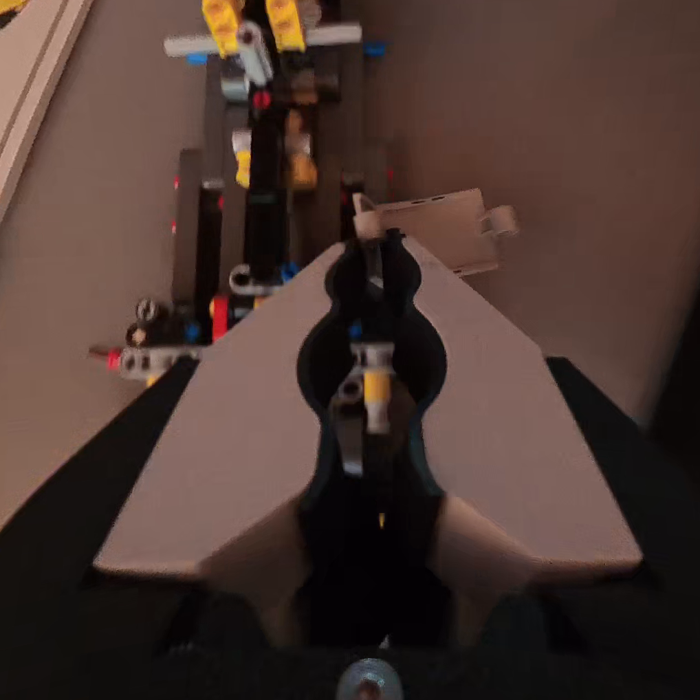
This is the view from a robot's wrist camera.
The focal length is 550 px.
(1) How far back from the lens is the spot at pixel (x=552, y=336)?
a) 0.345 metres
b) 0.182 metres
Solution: b)
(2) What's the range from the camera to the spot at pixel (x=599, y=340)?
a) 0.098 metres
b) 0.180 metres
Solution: b)
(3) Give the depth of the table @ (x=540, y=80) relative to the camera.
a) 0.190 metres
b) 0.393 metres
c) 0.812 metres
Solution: a)
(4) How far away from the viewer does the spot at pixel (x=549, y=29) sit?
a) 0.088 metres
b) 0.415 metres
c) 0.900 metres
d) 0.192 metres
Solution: d)
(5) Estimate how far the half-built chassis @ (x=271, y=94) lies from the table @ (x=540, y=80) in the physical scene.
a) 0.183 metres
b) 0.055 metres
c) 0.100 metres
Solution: c)
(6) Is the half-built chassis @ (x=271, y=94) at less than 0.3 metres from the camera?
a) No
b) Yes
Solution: b)
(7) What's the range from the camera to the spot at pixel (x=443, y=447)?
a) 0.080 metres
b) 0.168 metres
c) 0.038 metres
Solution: a)
